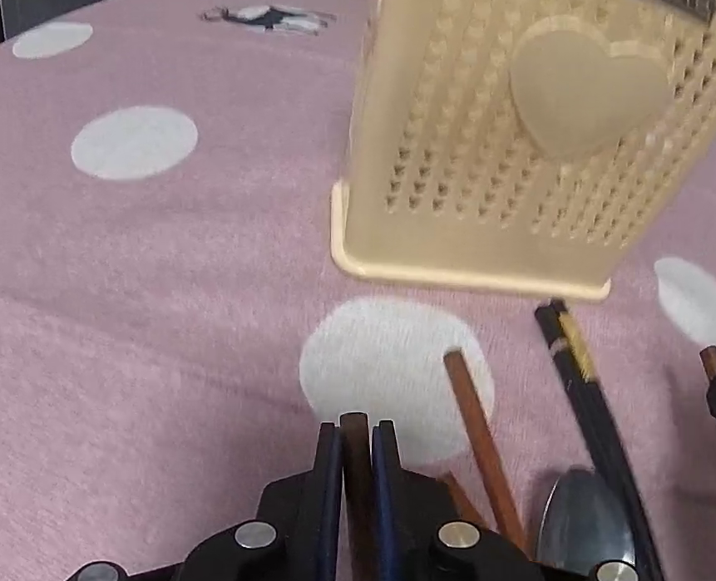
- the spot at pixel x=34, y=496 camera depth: 12.6 cm
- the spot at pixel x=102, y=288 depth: 18.1 cm
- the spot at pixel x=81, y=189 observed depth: 21.4 cm
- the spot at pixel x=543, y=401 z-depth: 18.1 cm
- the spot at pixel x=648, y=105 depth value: 14.1 cm
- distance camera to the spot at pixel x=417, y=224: 18.8 cm
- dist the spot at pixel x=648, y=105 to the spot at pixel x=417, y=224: 9.5 cm
